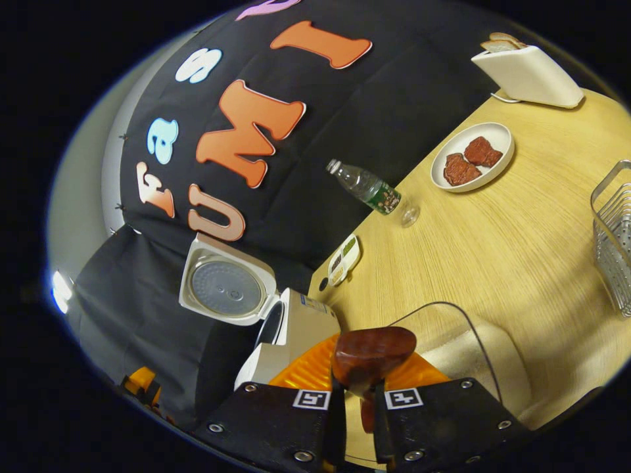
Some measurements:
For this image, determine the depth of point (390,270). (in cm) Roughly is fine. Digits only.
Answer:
42
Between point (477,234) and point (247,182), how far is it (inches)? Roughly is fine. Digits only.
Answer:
28
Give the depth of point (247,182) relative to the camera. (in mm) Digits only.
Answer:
712
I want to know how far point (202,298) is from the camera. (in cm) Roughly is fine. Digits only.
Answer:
48
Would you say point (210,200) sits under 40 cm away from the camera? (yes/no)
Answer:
no
